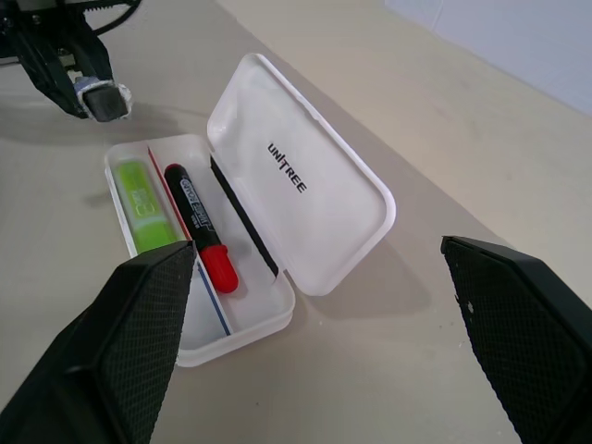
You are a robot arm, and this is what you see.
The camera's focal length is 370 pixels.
Q: For my lab report, what is the width of the red marker at x=213, y=252?
A: 1.7 cm
Q: The green marker at x=153, y=231 is how far from the red marker at x=213, y=252?
A: 4.7 cm
